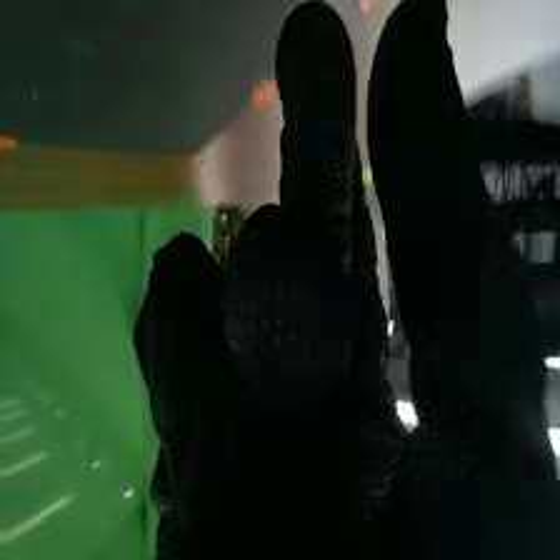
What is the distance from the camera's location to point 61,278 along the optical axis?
0.982 metres

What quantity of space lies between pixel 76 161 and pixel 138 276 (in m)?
1.040

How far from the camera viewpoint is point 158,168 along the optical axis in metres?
0.293

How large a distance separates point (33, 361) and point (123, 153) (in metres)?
0.980

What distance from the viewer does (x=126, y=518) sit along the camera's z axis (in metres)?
1.103

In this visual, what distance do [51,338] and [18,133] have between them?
39.03 inches

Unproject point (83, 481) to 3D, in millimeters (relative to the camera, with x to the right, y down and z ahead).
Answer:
(-722, 415, 1015)

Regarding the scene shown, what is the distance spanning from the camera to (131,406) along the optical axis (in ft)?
3.747

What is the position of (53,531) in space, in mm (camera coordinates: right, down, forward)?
(-776, 482, 949)

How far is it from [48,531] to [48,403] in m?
0.238

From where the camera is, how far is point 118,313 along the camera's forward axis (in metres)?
1.121

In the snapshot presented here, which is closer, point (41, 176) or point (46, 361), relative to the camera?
point (41, 176)

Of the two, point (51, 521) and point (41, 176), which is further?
point (51, 521)

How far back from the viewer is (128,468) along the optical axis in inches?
44.16

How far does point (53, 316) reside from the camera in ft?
3.165

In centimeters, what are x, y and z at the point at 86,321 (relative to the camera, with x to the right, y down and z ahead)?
(-72.8, 9.0, 103.8)

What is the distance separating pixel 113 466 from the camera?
1086 mm

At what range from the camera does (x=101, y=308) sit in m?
1.076

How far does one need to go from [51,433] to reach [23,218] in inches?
16.27

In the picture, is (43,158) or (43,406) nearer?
(43,158)

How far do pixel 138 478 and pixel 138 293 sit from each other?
0.426 m
